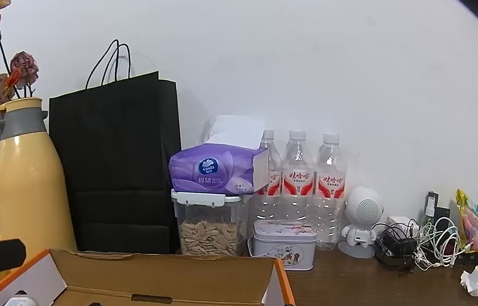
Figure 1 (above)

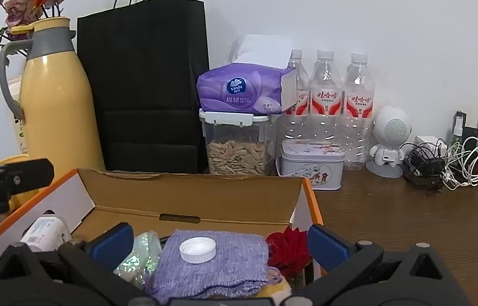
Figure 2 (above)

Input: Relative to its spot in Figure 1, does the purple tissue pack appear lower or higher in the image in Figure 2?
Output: higher
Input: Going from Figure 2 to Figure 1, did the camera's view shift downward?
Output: no
